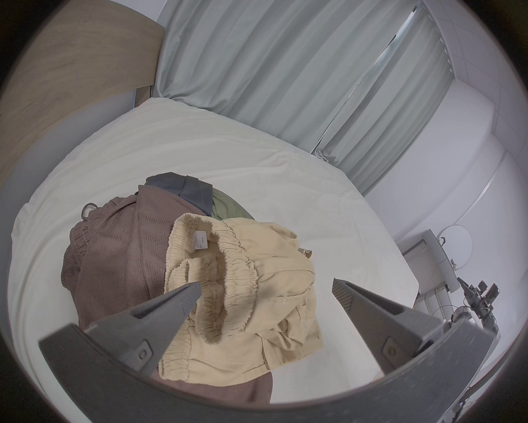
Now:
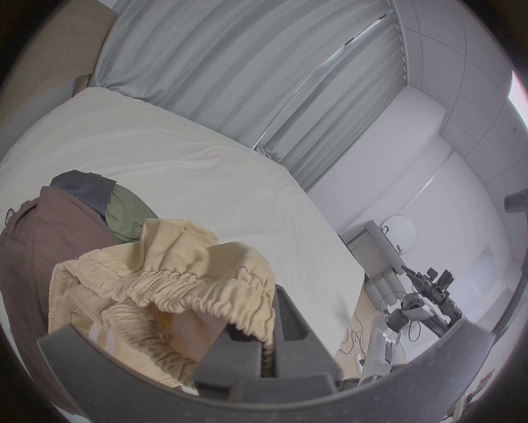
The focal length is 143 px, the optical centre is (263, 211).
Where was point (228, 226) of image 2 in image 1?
[307, 229]
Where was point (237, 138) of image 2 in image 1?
[296, 143]
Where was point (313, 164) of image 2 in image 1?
[370, 168]
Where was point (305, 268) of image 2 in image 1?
[369, 274]
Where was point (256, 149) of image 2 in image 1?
[314, 154]
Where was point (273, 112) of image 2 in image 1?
[330, 116]
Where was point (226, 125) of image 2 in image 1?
[286, 131]
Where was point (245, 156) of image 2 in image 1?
[307, 161]
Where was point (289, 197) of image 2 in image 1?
[351, 203]
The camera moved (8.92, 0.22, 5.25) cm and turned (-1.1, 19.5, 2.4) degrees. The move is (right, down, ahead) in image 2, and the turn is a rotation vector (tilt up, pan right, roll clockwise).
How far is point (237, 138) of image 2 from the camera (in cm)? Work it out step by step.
Same point in image 1: (296, 143)
Lens distortion: too large to triangulate
Depth by eye ≈ 118.9 cm
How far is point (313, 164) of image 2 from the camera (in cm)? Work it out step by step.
Same point in image 1: (370, 168)
Lens distortion: too large to triangulate
Depth by eye ≈ 185.5 cm
